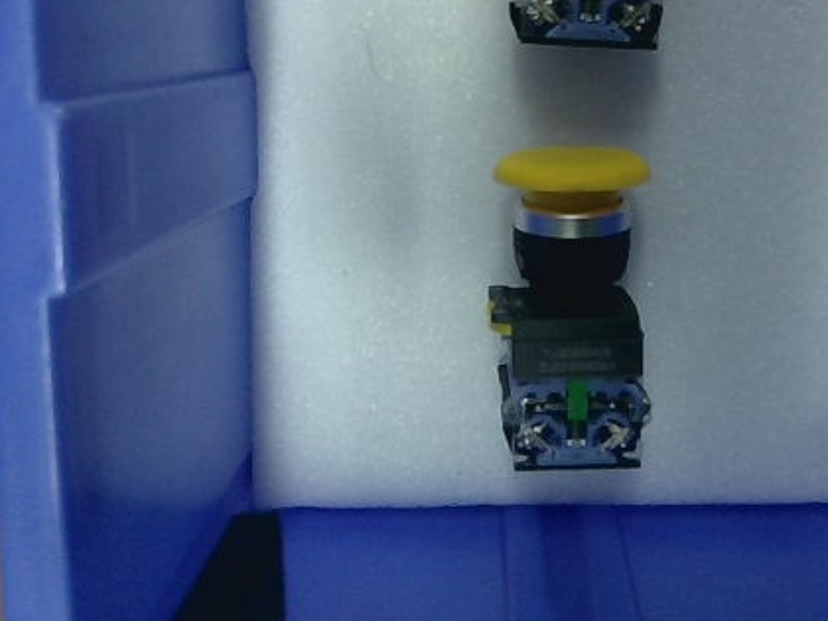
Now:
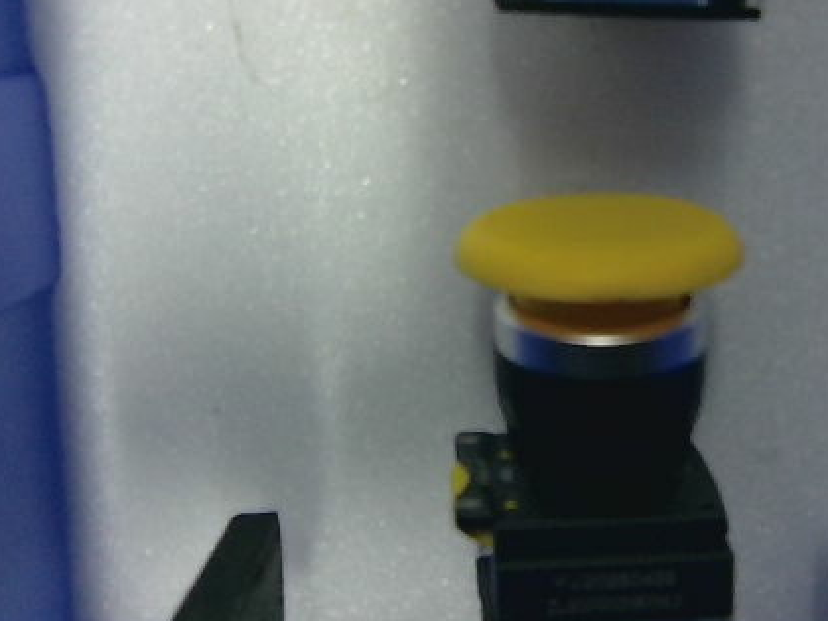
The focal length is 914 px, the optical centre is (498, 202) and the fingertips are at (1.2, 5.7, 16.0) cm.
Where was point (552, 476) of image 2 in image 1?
[544, 296]
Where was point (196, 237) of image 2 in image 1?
[339, 168]
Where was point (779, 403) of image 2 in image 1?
[681, 275]
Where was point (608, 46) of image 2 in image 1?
[579, 62]
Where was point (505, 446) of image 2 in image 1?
[517, 292]
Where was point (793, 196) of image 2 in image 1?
[689, 150]
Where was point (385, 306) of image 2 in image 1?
[448, 211]
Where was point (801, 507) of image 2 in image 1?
[694, 339]
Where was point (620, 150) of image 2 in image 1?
[588, 121]
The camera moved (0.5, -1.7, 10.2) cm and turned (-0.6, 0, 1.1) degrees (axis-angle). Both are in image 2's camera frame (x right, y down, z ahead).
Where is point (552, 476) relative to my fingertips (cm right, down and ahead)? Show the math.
Same point in image 1: (544, 296)
Lens distortion: small
Corrected for the turn = (544, 296) rotated by (0.6, 0, -1.1) degrees = (546, 285)
Disparity in y = 285 - 476 = -191 px
Pixels from centre = 285 - 202 = 83 px
Depth = (focal length × move down - pixels from centre × move ahead) / disparity = (914 × (-1.7) - 83 × 10.2) / (-191) = (-1553.8 - 846.6) / (-191) = -2400.4 / (-191) = 12.6 cm
Right of the camera = (x - centre x) × depth / focal length = (552 - 498) × 12.6 / 914 = 0.7 cm
Down from the camera = (y - centre y) × depth / focal length = (476 - 202) × 12.6 / 914 = 3.8 cm
Offset = (right, down, depth) - fingertips = (0.7, 3.8, 12.6) - (1.2, 5.7, 16.0) = (-0.5, -1.9, -3.4) cm
Would closing now pinch that exact spot? no
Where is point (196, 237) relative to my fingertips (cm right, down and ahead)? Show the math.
Same point in image 1: (339, 168)
Lens distortion: small
Corrected for the turn = (339, 168) rotated by (0.6, 0, -1.1) degrees = (338, 161)
Disparity in x = 338 - 196 = 142 px
Pixels from centre = 338 - 498 = -160 px
Depth = (focal length × move right - pixels from centre × move ahead) / disparity = (914 × 0.5 - (-160) × 10.2) / 142 = (457 - (-1632)) / 142 = 2089 / 142 = 14.7 cm
Right of the camera = (x - centre x) × depth / focal length = (196 - 498) × 14.7 / 914 = -4.9 cm
Down from the camera = (y - centre y) × depth / focal length = (237 - 202) × 14.7 / 914 = 0.6 cm
Offset = (right, down, depth) - fingertips = (-4.9, 0.6, 14.7) - (1.2, 5.7, 16.0) = (-6.1, -5.1, -1.3) cm
Would closing now pinch that exact spot? no
